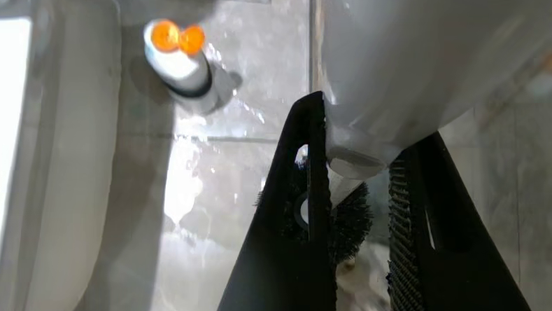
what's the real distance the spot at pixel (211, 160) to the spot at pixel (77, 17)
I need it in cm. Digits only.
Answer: 28.5
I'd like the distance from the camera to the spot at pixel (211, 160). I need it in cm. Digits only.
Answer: 74.4
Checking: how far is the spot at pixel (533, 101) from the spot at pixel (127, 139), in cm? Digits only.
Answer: 70.2
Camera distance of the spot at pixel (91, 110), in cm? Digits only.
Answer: 63.0
